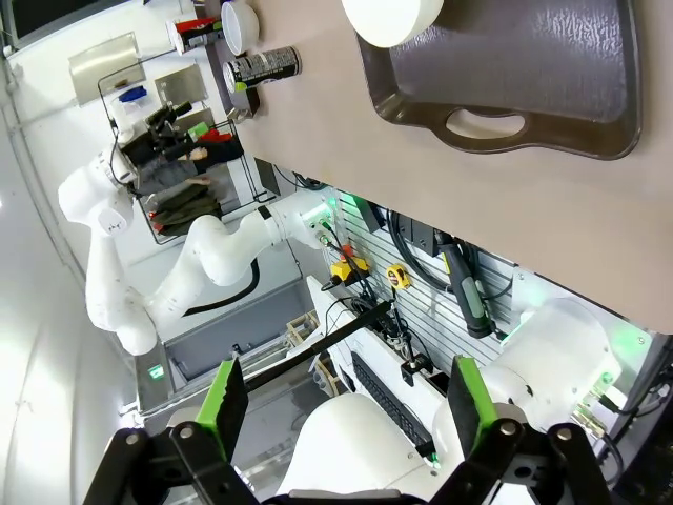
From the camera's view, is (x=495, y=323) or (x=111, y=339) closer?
(x=495, y=323)

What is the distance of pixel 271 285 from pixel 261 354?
864 mm

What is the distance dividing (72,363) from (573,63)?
3479 millimetres

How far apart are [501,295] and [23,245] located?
3404 mm

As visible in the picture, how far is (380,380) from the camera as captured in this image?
1.193 metres

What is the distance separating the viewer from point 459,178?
0.370m

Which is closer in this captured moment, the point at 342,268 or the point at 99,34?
the point at 342,268

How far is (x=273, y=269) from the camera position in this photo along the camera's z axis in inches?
180.37

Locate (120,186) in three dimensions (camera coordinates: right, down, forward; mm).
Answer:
(-433, -146, 666)

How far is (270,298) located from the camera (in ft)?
15.157

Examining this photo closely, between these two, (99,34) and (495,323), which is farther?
(99,34)

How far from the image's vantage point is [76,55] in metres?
2.390

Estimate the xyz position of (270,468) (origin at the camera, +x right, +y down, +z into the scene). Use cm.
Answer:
(-57.0, 178.4, 289.3)

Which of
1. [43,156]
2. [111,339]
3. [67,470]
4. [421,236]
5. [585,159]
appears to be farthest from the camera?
[111,339]

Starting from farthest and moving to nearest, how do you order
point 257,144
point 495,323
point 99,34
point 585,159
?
point 99,34
point 257,144
point 495,323
point 585,159

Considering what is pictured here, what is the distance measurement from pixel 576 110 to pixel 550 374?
31.8 cm

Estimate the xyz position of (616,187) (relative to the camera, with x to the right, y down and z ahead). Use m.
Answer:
(0.198, -0.051, 0.215)

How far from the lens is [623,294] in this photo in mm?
240

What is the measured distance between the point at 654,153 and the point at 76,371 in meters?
3.505

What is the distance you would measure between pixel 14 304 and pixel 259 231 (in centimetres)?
239.4

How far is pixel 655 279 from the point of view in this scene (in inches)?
8.15

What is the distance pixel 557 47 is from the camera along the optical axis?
20.3cm

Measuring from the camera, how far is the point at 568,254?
281 millimetres
